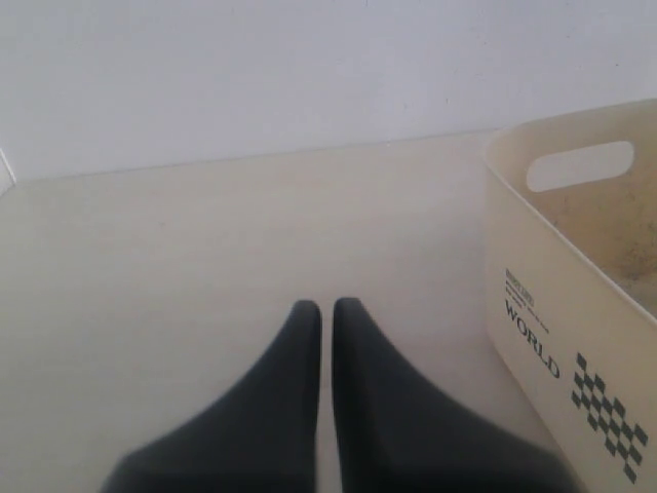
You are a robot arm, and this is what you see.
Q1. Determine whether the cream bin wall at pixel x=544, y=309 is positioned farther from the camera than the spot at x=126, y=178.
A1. No

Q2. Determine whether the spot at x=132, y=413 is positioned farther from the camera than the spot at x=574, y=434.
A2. Yes

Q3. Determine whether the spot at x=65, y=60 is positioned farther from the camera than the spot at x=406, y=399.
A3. Yes

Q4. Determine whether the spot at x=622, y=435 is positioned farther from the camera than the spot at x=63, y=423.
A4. No

